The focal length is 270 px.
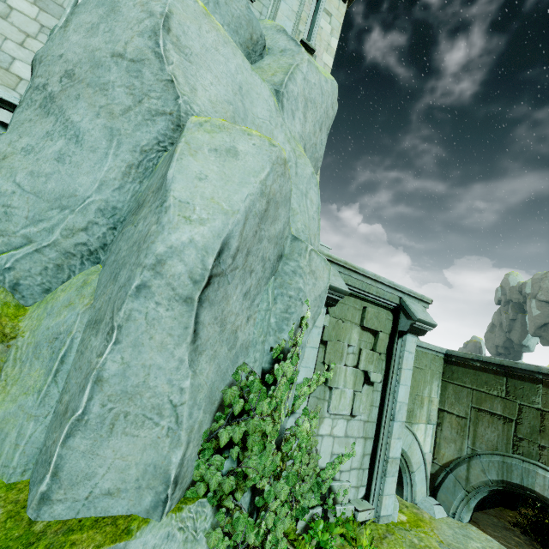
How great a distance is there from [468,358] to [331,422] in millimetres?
5482

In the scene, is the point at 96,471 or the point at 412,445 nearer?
the point at 96,471

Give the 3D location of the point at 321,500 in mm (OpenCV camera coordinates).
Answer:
(1104, 5336, 6480)

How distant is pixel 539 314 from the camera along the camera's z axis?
35875mm

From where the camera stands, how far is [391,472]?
7.15 meters

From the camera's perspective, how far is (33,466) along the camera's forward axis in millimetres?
2652

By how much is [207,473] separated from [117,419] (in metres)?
1.11

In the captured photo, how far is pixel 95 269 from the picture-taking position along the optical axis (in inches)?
135

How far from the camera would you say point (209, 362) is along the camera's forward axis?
2.80 metres

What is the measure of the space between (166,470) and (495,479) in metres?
9.51

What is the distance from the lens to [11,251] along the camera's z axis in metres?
3.38

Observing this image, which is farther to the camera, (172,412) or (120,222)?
(120,222)

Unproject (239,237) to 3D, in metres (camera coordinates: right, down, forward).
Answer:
(-0.36, -0.38, 2.81)

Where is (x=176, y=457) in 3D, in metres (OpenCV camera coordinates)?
(-0.91, 1.69, 2.54)

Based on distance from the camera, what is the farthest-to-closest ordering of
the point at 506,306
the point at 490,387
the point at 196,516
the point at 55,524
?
the point at 506,306
the point at 490,387
the point at 196,516
the point at 55,524

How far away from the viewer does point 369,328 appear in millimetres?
7367

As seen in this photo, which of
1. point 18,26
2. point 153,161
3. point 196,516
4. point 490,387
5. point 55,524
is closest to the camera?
point 55,524

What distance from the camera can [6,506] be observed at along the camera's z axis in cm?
238

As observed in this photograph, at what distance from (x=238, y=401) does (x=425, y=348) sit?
8260 mm

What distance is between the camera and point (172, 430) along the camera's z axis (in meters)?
2.54

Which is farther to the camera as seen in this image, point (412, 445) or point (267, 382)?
point (412, 445)

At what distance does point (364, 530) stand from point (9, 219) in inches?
341

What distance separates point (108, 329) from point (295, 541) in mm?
5673
